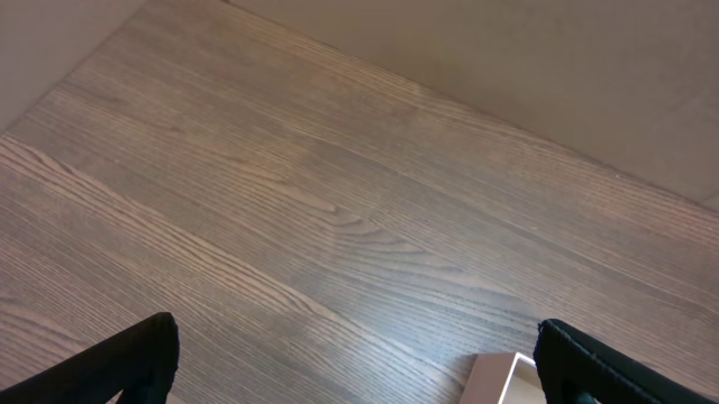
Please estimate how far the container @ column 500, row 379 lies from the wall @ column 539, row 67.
Approximately 0.377 m.
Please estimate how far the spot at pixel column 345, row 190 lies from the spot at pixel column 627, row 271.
Approximately 0.398 m.
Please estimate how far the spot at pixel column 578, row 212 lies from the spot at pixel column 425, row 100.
Approximately 0.281 m.
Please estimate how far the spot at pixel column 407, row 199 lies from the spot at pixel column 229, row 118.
Approximately 0.290 m.
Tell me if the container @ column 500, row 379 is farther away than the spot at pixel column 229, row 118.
No.
